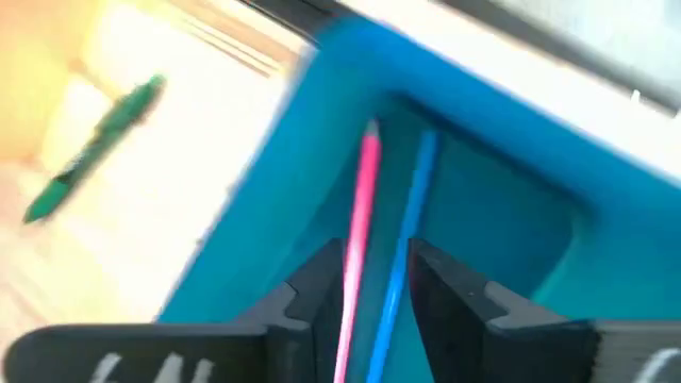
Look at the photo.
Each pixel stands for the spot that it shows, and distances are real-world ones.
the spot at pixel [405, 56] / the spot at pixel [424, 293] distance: 3 inches
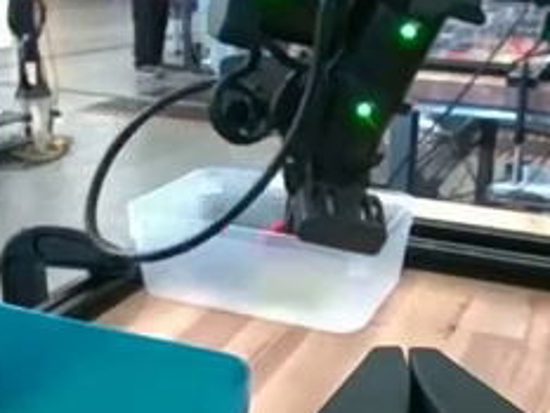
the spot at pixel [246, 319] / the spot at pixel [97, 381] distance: 6 inches
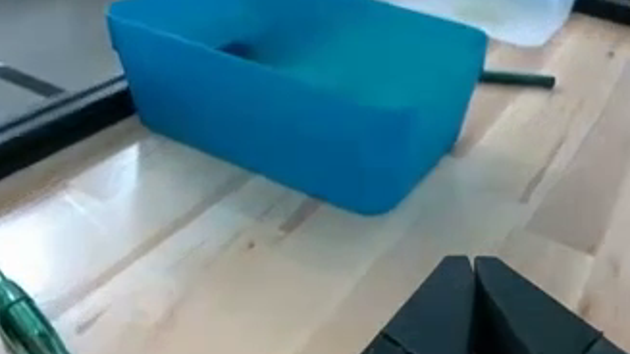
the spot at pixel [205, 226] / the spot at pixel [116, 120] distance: 5 inches
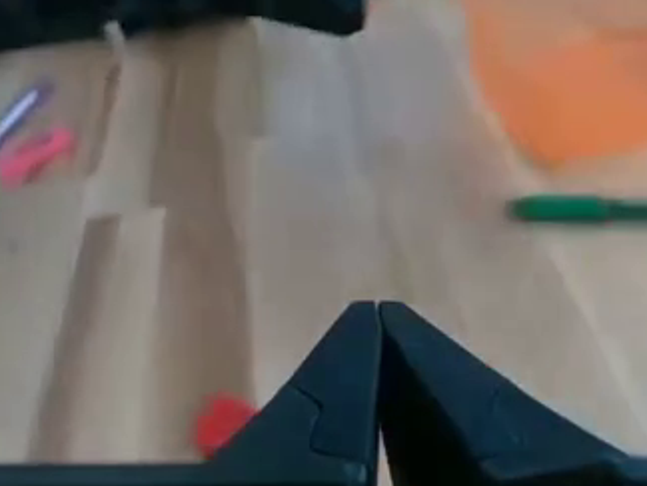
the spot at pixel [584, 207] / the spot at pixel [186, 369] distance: 7 inches
